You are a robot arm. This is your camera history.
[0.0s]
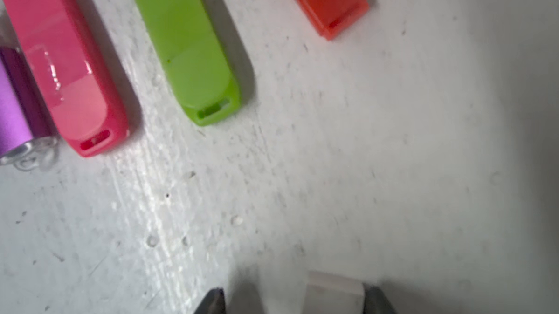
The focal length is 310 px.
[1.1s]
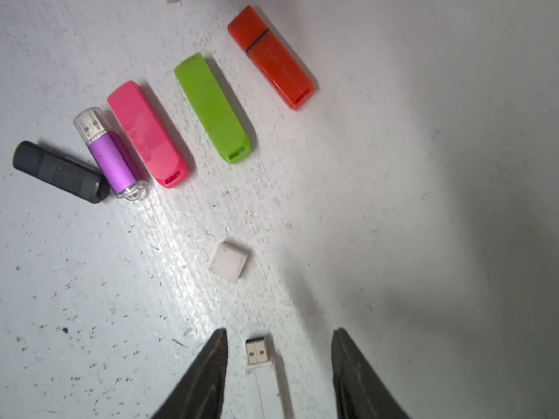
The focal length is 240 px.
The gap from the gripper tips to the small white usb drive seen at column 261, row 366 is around 0.060m.
